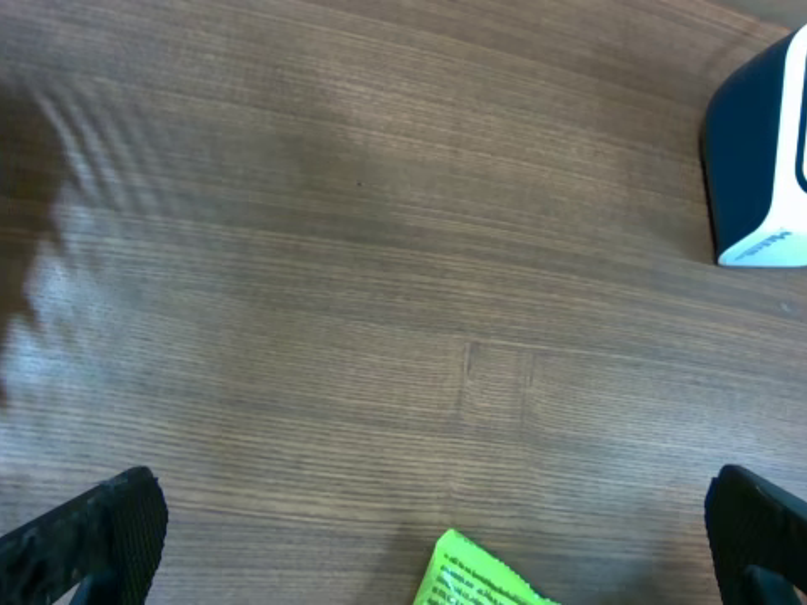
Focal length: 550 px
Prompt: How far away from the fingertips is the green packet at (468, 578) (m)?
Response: 0.182 meters.

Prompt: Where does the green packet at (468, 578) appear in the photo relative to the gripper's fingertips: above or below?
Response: Below.

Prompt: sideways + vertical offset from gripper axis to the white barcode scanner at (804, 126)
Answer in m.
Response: 0.196 meters to the right / 0.030 meters up.

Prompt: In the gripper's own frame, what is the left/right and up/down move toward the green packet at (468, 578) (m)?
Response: 0.014 meters to the right / 0.152 meters down.

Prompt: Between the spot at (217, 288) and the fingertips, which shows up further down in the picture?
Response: The fingertips.

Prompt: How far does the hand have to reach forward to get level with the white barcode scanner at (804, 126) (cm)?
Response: 23.2 centimeters.

